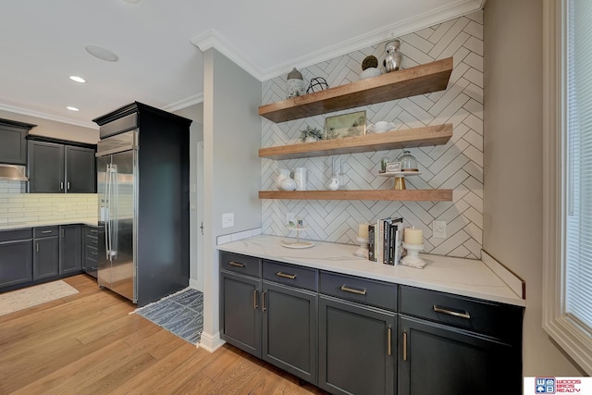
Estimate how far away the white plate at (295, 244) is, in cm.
192.8
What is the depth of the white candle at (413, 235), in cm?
141.0
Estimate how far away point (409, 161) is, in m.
1.606
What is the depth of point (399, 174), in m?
1.573
